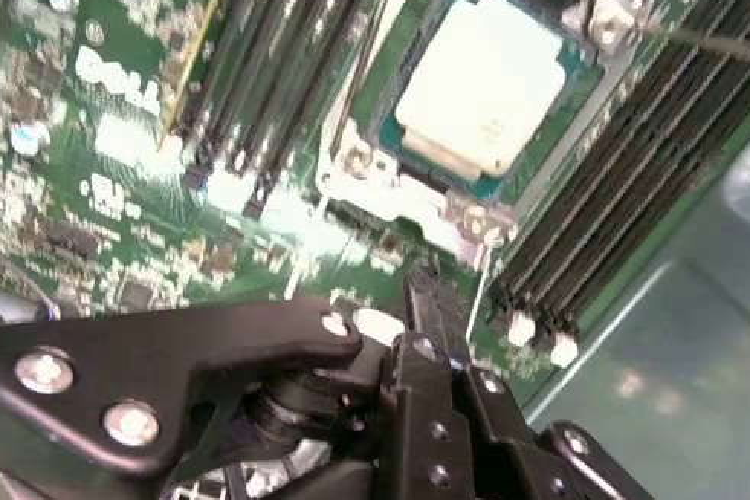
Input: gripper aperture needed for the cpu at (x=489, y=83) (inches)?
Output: 1.7
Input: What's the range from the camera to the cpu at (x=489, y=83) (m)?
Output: 0.183
